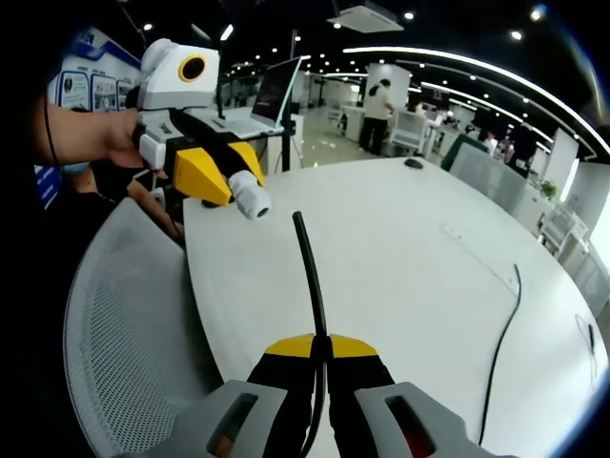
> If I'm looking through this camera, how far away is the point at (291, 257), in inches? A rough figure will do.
14 inches
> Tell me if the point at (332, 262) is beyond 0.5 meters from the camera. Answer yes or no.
no
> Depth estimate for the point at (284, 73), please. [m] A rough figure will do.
0.48 meters
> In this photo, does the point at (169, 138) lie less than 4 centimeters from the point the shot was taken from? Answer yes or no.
no
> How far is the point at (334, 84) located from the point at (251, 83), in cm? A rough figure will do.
223 centimeters
